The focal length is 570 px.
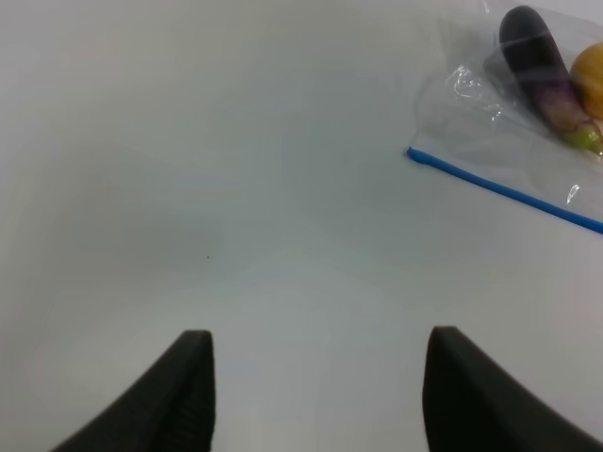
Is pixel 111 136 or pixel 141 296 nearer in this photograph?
pixel 141 296

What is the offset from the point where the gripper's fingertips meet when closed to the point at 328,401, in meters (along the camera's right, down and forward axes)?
(0.010, 0.074, 0.221)

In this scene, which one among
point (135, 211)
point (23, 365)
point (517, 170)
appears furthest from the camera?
point (517, 170)

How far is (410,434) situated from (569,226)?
8.67 inches

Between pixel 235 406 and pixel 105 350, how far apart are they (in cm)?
8.5

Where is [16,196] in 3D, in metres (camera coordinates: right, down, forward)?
(-0.200, -0.022, 0.398)

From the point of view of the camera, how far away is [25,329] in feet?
1.138

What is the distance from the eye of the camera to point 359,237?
1.364 feet

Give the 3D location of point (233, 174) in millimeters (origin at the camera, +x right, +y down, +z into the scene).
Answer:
(-56, -41, 434)

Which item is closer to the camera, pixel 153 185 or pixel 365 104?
pixel 153 185

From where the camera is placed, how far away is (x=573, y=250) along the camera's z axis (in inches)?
17.17

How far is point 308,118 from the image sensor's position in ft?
1.585

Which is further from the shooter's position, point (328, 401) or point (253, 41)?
point (253, 41)

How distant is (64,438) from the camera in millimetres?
311

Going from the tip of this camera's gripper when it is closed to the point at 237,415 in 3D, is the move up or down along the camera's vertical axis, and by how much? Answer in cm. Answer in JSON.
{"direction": "down", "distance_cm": 7.8}

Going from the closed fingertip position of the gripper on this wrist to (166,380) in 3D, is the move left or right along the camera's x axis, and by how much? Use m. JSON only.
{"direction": "left", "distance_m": 0.027}

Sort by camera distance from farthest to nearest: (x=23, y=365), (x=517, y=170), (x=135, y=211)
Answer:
1. (x=517, y=170)
2. (x=135, y=211)
3. (x=23, y=365)

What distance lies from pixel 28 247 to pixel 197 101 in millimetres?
179

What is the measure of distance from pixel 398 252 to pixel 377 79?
0.192m

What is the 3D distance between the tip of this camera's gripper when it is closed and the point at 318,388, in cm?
23.4

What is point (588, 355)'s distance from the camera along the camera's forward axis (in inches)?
15.17

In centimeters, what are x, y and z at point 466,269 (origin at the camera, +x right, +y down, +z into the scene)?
(11.5, 2.9, 41.3)

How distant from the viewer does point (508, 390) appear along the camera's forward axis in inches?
3.70

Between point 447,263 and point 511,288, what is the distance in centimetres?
4.8

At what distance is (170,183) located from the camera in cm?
42.2

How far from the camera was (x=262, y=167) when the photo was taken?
0.443 metres
